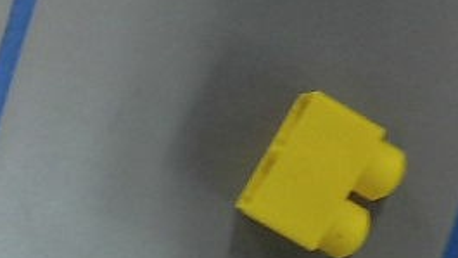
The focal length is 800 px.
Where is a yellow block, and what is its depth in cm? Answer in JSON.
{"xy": [329, 154], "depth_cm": 35.9}
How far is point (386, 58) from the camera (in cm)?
38.8
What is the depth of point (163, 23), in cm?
38.2
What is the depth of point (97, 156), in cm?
38.7
